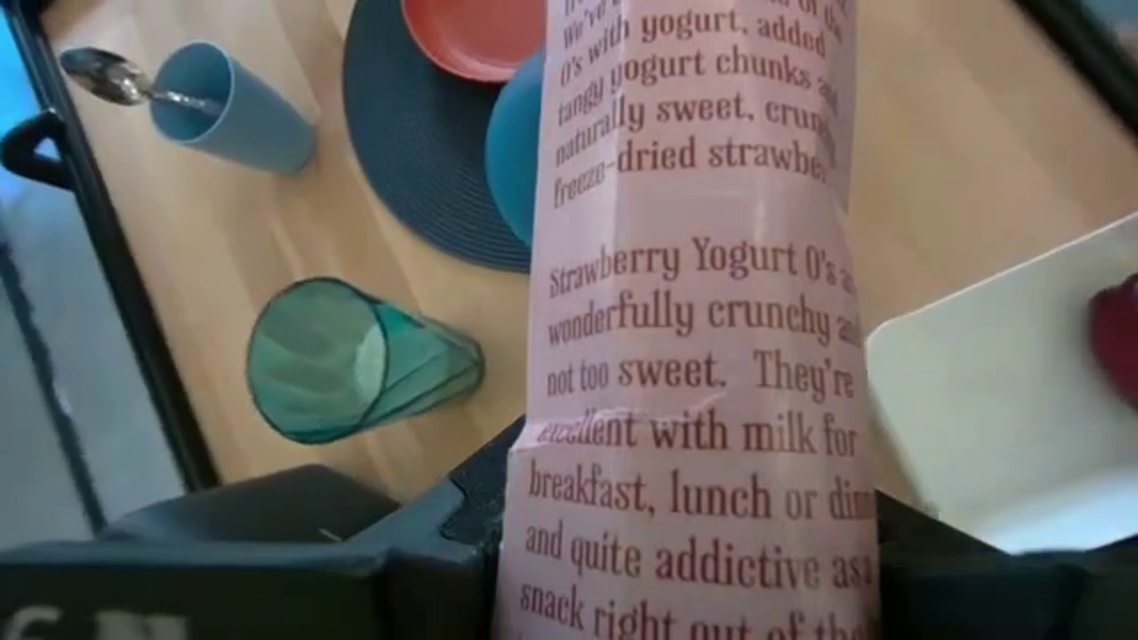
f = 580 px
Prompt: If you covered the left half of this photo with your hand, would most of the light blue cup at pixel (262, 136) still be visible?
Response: No

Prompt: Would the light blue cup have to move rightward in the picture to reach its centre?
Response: Yes

